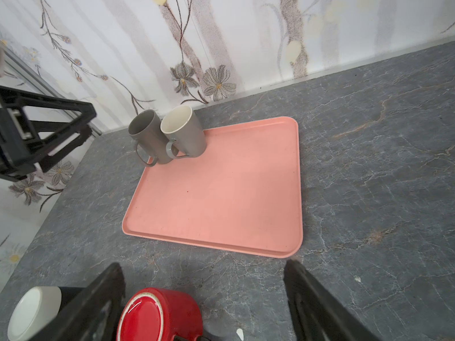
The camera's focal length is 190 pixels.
Q1. If you rescaled a life-size picture of the pink tray at pixel column 222, row 199 to the real size of the light grey mug at pixel column 180, row 133, would it get smaller?
A1. yes

Q2. Which should you avoid if you want the larger object, the pink tray at pixel column 222, row 199 or the light grey mug at pixel column 180, row 133?
A2. the light grey mug

